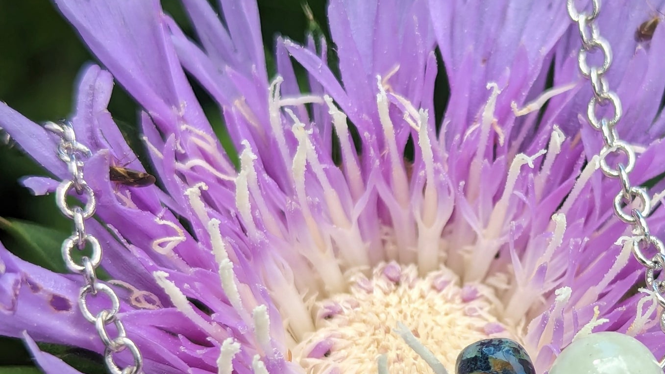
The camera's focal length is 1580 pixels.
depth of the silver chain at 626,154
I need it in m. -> Depth: 0.113 meters.
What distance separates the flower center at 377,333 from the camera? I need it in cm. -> It's about 11.7 centimeters away.
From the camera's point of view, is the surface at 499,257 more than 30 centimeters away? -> No
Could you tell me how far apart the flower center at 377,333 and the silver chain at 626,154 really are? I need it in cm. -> approx 2.3 centimeters
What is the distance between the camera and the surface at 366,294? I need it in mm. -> Close to 121 millimeters.
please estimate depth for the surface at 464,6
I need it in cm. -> Roughly 11.8 centimeters from the viewpoint.
